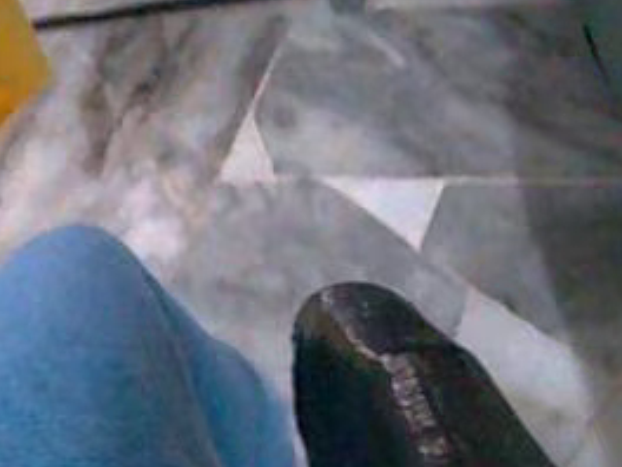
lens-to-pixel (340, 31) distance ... 1.21 m
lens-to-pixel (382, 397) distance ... 0.08 m
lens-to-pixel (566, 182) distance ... 1.04 m
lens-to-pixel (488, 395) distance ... 0.08 m
